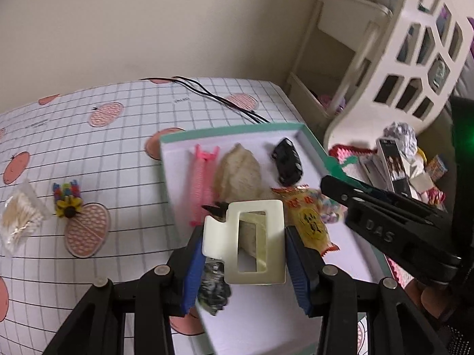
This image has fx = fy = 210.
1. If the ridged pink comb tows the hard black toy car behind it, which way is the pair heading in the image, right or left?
left
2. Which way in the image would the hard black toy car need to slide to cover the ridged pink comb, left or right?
left
